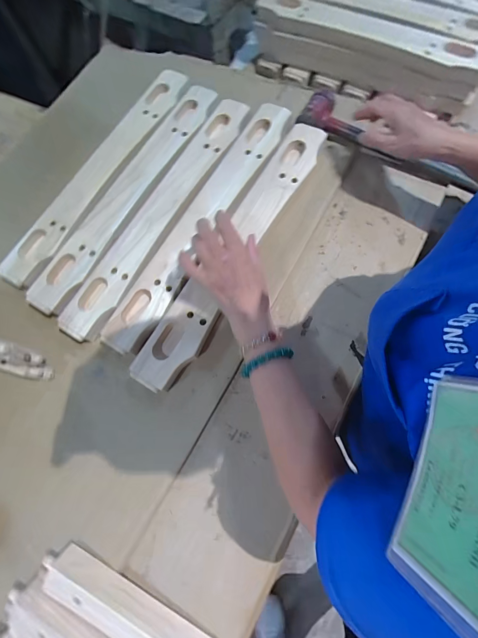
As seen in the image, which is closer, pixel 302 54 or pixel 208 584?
pixel 208 584

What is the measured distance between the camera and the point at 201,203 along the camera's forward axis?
48.5 cm

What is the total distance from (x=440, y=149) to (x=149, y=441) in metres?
0.532

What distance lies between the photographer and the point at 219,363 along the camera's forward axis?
42.7 cm

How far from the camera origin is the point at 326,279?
0.458 meters

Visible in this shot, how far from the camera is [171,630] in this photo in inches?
13.27

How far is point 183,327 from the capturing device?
0.428 meters

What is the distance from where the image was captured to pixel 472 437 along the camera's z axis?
0.140 m

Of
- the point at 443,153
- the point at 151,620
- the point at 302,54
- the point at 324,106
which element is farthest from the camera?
the point at 302,54

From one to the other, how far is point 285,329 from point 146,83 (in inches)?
26.53

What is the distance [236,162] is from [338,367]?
1.164ft

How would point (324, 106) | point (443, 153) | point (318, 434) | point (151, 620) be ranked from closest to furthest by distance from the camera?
point (318, 434), point (151, 620), point (443, 153), point (324, 106)

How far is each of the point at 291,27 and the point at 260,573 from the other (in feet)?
2.989

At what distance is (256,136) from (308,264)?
24.3cm

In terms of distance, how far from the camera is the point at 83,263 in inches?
19.07

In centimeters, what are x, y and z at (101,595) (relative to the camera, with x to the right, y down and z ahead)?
(-15.5, 31.1, 34.4)

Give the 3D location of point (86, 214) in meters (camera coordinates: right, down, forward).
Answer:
(-0.250, -0.171, 0.500)

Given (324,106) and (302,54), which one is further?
(302,54)

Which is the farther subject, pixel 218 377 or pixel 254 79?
pixel 254 79

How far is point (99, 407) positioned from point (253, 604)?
30.6 centimetres

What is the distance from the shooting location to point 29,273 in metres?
0.480

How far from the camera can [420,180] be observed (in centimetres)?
49.1

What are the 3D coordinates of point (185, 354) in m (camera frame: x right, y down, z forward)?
(-0.074, 0.049, 0.417)
